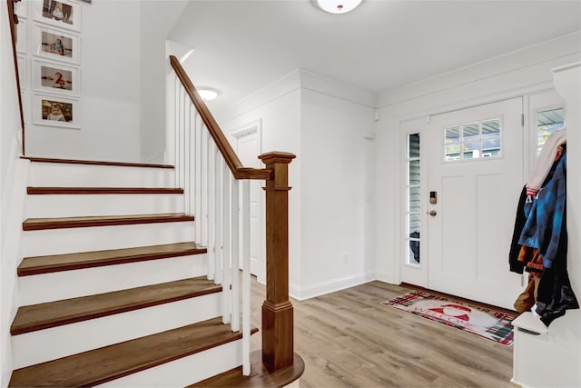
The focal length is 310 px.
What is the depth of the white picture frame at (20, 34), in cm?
293.4
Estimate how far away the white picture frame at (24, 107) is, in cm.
293.4
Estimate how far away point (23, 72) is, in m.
2.922
